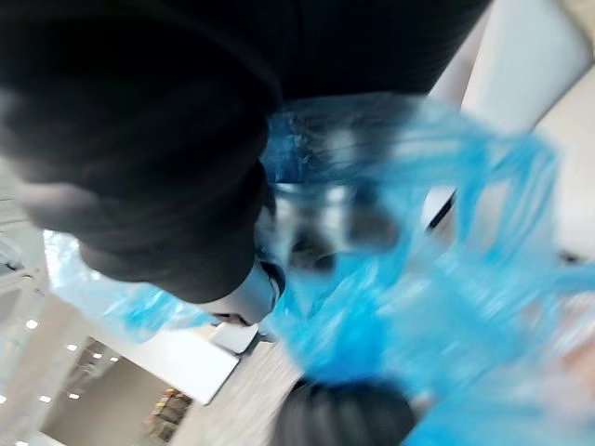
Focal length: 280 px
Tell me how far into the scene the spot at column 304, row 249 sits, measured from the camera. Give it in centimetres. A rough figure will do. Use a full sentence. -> In this image, the depth of the spot at column 304, row 249 is roughly 12 cm.
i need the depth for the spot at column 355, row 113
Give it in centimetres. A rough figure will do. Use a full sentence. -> The estimated depth of the spot at column 355, row 113 from the camera is 7 cm.
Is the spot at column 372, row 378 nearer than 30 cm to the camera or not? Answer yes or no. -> Yes
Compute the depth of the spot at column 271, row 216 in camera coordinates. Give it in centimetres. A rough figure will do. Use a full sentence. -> The depth of the spot at column 271, row 216 is 11 cm.
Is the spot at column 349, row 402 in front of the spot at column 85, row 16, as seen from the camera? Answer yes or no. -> No
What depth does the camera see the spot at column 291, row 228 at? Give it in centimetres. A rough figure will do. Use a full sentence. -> The spot at column 291, row 228 has a depth from the camera of 11 cm.
